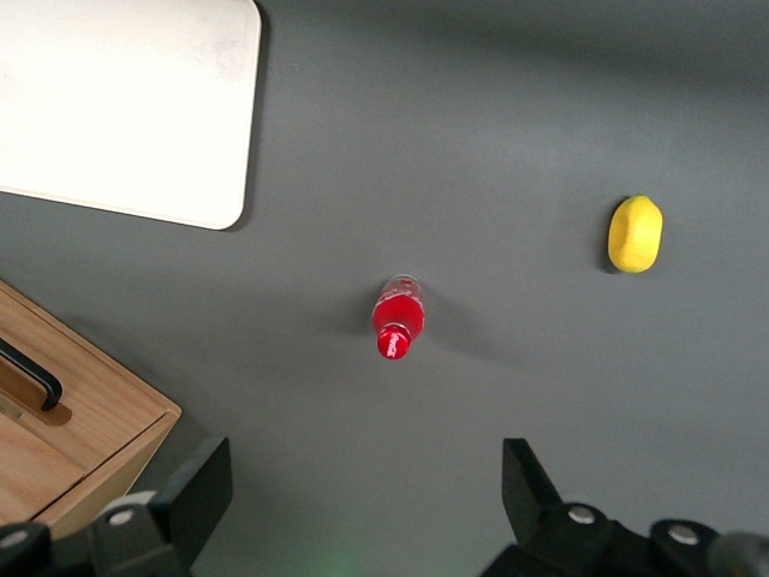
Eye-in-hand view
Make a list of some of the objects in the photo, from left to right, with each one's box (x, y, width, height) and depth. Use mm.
1. wooden drawer box: [0, 282, 180, 254]; 449 mm
2. white rectangular board: [0, 0, 261, 230]; 552 mm
3. red soda bottle: [372, 275, 53, 84]; 434 mm
4. yellow lemon: [608, 195, 55, 78]; 492 mm

